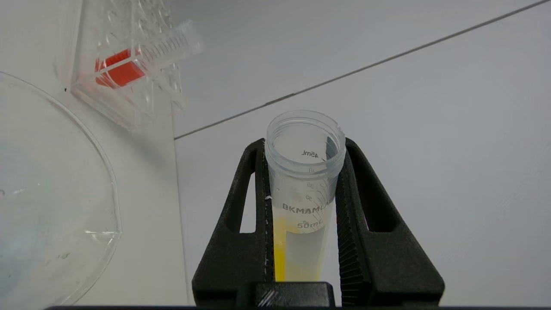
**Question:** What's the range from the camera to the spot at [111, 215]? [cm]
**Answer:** 25.4

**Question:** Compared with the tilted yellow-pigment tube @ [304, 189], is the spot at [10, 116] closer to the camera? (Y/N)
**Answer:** N

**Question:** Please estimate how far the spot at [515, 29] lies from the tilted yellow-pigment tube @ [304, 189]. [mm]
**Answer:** 405

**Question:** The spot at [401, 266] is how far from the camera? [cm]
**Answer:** 7.1

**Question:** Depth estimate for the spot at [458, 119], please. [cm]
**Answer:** 32.4

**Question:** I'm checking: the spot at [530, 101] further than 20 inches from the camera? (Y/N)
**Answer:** N

